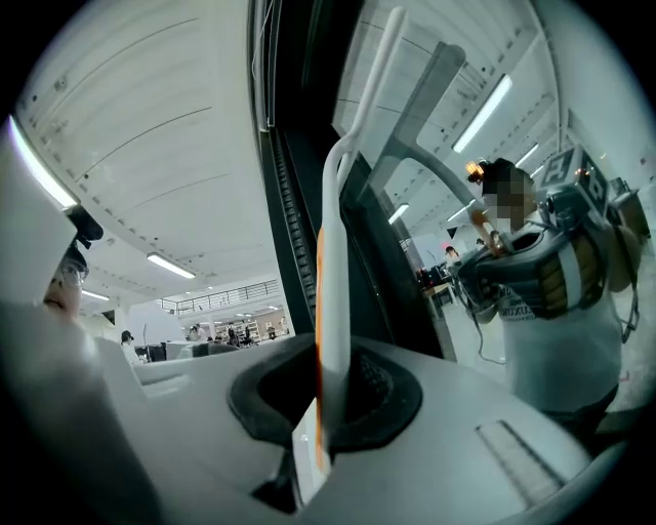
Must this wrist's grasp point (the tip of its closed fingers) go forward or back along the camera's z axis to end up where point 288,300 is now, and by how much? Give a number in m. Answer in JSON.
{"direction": "forward", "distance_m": 0.113}

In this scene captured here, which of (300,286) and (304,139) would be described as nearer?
(300,286)

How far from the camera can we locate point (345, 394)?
2.85 inches

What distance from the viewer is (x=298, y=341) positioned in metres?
0.08

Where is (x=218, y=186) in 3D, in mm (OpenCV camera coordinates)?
(-1238, -809, 1411)

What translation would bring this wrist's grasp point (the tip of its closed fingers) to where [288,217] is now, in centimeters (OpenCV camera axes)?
(-5.9, -11.8, 13.1)

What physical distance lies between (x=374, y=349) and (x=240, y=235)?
2806 millimetres

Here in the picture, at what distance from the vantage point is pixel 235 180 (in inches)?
56.66

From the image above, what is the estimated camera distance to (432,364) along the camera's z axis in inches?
2.32

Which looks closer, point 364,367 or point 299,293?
point 364,367

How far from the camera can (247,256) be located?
10.406 ft

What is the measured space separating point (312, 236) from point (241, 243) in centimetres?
289.7

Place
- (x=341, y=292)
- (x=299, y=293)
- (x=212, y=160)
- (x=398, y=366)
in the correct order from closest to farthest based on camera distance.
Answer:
(x=398, y=366) < (x=341, y=292) < (x=299, y=293) < (x=212, y=160)

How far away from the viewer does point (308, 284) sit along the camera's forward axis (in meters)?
0.21

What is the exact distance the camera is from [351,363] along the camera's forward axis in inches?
3.09

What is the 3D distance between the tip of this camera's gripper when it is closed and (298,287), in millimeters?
118

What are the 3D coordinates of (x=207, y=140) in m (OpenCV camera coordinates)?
(-1.062, -1.021, 0.932)

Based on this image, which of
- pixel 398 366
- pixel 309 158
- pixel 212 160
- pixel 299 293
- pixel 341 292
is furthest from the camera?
pixel 212 160

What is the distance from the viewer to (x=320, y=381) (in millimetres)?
74

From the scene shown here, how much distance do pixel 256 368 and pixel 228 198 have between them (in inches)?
83.96

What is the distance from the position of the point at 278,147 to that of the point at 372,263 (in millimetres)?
325

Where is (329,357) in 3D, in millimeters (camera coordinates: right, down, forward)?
(0, 54, 76)

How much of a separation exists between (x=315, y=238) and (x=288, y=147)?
9.38 inches

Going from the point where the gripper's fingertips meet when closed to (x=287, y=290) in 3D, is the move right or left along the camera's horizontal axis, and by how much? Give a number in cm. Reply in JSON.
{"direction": "left", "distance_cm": 5.6}

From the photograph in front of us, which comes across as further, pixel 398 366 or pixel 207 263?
pixel 207 263

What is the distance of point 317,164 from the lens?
27.6 cm

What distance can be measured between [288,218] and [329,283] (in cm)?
18.1
